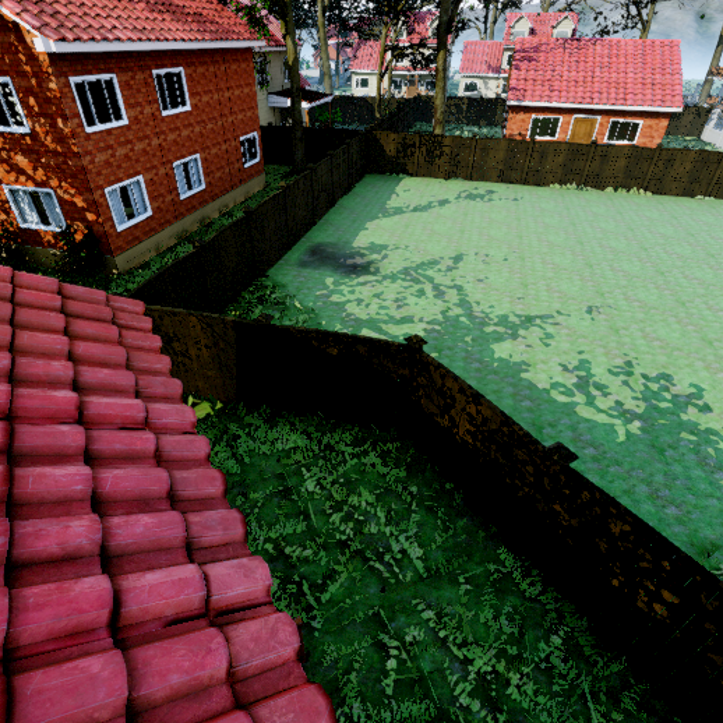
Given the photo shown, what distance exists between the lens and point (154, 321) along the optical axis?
31.6ft

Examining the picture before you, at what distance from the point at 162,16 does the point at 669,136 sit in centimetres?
4561

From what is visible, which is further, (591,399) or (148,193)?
(148,193)

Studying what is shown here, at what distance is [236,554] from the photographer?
332 centimetres

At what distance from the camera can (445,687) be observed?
5.78m

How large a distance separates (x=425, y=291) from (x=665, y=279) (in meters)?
9.11

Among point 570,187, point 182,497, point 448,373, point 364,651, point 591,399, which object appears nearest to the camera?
point 182,497

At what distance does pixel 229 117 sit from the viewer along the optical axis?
2181 centimetres

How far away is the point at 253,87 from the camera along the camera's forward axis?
23612 mm

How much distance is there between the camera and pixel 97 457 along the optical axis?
3.55 m

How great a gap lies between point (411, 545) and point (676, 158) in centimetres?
2816

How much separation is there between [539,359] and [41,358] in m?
11.4

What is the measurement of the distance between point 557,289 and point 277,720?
1619cm

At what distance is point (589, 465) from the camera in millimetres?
9271

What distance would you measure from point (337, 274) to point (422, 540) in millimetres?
11278

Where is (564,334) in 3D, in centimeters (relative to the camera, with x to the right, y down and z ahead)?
(608, -77, 1351)

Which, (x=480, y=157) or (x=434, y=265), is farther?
(x=480, y=157)

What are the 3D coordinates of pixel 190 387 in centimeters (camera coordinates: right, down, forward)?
(-405, 64, 1051)

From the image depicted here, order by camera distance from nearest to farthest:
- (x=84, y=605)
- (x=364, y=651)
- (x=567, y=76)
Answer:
(x=84, y=605) → (x=364, y=651) → (x=567, y=76)

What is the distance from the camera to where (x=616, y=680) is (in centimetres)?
590

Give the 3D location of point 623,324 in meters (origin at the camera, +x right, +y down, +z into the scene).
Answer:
(8.13, -1.10, 14.06)

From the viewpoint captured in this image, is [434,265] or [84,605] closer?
[84,605]

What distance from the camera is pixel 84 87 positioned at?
14.0 meters
